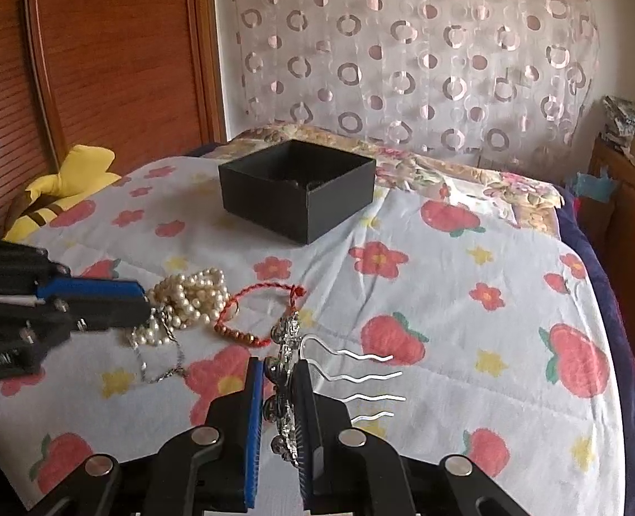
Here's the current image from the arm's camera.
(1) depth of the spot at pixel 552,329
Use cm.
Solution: 25 centimetres
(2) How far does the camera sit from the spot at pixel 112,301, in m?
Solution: 0.14 metres
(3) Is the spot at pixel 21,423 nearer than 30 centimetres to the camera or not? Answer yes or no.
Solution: yes
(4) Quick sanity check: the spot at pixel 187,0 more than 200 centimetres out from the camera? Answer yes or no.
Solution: no
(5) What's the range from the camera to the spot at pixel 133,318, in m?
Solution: 0.15 metres
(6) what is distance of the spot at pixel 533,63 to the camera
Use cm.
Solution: 144 centimetres
